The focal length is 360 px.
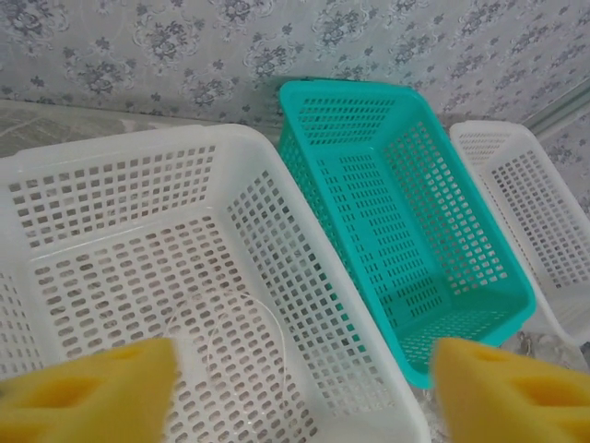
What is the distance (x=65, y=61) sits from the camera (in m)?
0.355

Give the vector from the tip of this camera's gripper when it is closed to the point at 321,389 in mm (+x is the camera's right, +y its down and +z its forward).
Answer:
(21, 133, 271)

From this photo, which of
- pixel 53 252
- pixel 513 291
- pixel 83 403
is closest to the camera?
pixel 83 403

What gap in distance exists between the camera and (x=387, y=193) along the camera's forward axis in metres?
0.566

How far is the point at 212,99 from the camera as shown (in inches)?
17.98

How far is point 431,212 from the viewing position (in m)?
0.540

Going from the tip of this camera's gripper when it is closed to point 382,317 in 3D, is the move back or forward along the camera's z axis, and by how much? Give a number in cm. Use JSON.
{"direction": "forward", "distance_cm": 23.9}

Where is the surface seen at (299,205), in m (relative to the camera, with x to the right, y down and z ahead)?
(0.000, -0.016, 0.342)

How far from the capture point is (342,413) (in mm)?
352

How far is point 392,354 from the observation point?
0.322 meters

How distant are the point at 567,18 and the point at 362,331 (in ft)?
1.665

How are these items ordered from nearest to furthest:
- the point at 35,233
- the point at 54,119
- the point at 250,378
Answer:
the point at 35,233
the point at 250,378
the point at 54,119

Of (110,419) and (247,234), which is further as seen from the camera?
(247,234)

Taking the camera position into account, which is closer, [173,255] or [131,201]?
[131,201]

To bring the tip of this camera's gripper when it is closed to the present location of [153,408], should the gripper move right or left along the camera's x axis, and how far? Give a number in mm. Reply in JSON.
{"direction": "left", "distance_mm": 34}

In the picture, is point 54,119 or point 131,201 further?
point 54,119

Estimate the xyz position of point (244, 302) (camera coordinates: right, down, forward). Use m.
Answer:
(-0.058, 0.084, 0.381)

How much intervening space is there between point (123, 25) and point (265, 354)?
34.8 centimetres

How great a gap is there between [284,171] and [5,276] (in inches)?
9.41

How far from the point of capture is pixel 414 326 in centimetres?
47.6

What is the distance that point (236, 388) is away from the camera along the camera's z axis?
344mm

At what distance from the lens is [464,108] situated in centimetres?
63.0

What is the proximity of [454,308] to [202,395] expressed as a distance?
0.360 m

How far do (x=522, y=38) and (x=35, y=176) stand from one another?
597 mm

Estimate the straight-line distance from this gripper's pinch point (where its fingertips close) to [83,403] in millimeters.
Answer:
50

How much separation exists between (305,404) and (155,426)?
317 millimetres

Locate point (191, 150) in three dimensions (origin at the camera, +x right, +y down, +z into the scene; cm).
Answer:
(-9.9, -6.5, 33.0)
